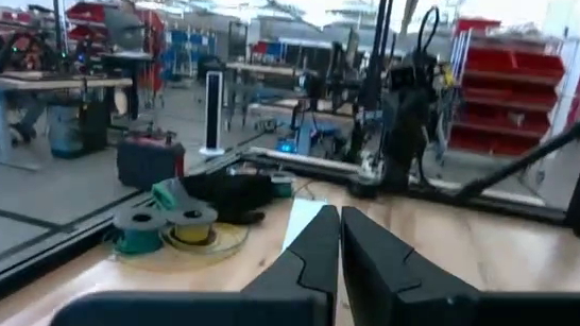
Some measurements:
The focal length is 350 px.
Find the depth of the point at (x=209, y=6). Answer in a sentence. It's about 4.9 m away.
depth from camera for the point at (x=12, y=286)
Tell me briefly. About 0.4 m from the camera.
Compute the norm of the vector from the point at (x=309, y=81) to the point at (x=209, y=6). Tell me briefly. About 3.1 m, straight-line.
How much is the distance from the point at (x=506, y=109) to the point at (x=155, y=172)? Answer in a sentence. The distance is about 3.9 m.
